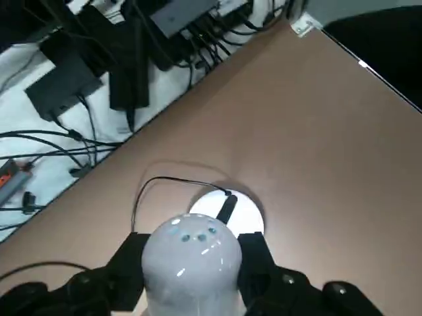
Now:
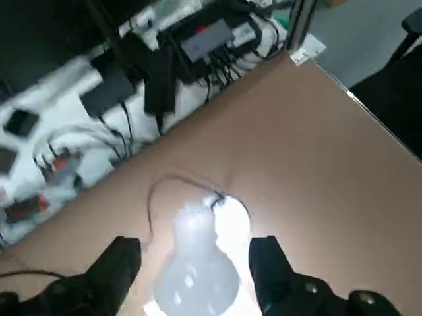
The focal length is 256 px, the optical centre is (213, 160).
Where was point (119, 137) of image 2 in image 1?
[79, 140]
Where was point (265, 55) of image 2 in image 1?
[260, 25]
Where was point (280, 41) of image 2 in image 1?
[277, 8]
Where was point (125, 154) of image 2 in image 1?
[89, 160]
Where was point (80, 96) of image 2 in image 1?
[26, 91]
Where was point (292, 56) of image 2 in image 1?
[293, 26]
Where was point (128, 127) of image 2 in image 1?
[90, 127]
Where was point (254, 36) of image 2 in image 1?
[243, 1]
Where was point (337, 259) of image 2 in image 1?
[371, 281]
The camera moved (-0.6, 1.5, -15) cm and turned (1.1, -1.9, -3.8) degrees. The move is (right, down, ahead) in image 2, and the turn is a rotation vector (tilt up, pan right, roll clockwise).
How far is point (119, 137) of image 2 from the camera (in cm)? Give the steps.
In image 1: (79, 140)
Lens distortion: small
With the camera's turn undone = (79, 140) rotated by (-1.1, 1.9, 3.8) degrees = (91, 137)
Parallax in x = 91 - 119 = -28 px
Pixels from centre = 91 - 213 = -122 px
Depth = (focal length * move right - pixels from centre * move ahead) / parallax = (256 * (-0.6) - (-122) * (-15)) / (-28) = (-153.6 - 1830) / (-28) = -1983.6 / (-28) = 70.8 cm
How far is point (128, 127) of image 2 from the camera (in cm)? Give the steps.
In image 1: (90, 127)
Lens distortion: small
With the camera's turn undone = (90, 127) rotated by (-1.1, 1.9, 3.8) degrees = (103, 125)
Parallax in x = 103 - 128 = -25 px
Pixels from centre = 103 - 213 = -110 px
Depth = (focal length * move right - pixels from centre * move ahead) / parallax = (256 * (-0.6) - (-110) * (-15)) / (-25) = (-153.6 - 1650) / (-25) = -1803.6 / (-25) = 72.1 cm
